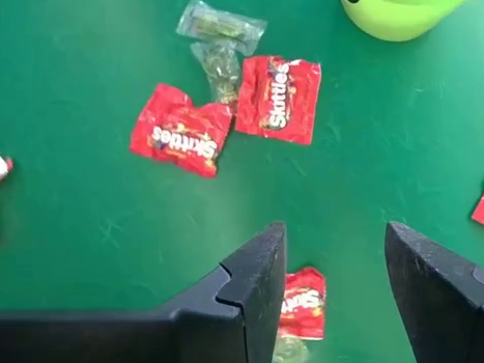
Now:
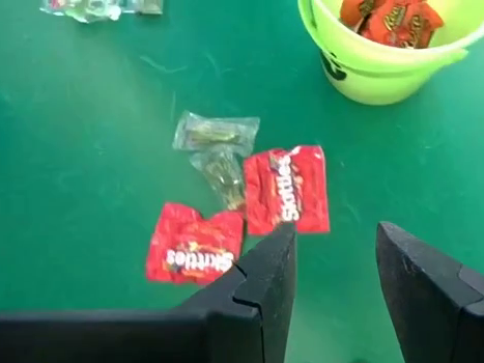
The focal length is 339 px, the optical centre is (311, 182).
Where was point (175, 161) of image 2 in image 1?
[177, 45]
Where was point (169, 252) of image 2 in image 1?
[155, 129]
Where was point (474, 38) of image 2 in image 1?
out of view
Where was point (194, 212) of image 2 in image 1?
[186, 97]
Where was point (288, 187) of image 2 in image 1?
[281, 94]
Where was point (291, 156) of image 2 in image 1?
[290, 66]
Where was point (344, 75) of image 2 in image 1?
out of view
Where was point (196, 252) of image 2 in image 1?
[182, 134]
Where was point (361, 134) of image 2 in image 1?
[360, 62]
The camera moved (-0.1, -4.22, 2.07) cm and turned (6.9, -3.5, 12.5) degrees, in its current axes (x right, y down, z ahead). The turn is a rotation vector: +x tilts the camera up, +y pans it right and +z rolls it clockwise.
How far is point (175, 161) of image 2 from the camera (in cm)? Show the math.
Same point in image 1: (177, 45)
Lens distortion: small
Without the rotation = (177, 45) rotated by (-6.9, 3.5, -12.5) degrees = (184, 120)
Shift in y = 120 - 161 = -41 px
Pixels from centre = 120 - 182 = -62 px
Depth = (focal length * move down - pixels from centre * move ahead) / shift = (339 * (-4.22) - (-62) * 2.07) / (-41) = (-1430.58 - (-128.34)) / (-41) = -1302.24 / (-41) = 31.8 cm
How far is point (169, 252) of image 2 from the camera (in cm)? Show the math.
Same point in image 1: (155, 129)
Lens distortion: small
Without the rotation = (155, 129) rotated by (-6.9, 3.5, -12.5) degrees = (177, 202)
Shift in y = 202 - 252 = -50 px
Pixels from centre = 202 - 182 = 20 px
Depth = (focal length * move down - pixels from centre * move ahead) / shift = (339 * (-4.22) - 20 * 2.07) / (-50) = (-1430.58 - 41.4) / (-50) = -1471.98 / (-50) = 29.4 cm
